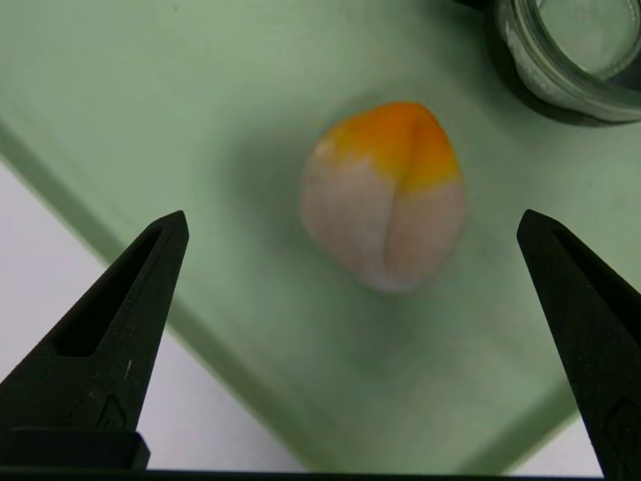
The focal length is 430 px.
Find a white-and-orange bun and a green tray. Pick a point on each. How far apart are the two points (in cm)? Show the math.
White-and-orange bun: pixel (382, 189), depth ~ 12.7 cm
Green tray: pixel (151, 105), depth ~ 18.3 cm
Offset across the image ~ 9.8 cm
Depth offset = 18.3 - 12.7 = 5.6 cm
Total distance = sqrt(offset across the image**2 + depth offset**2) = sqrt(9.8**2 + 5.6**2) = 11.3 cm
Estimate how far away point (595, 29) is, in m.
0.16
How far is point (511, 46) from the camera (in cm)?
13.1
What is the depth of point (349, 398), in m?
0.18
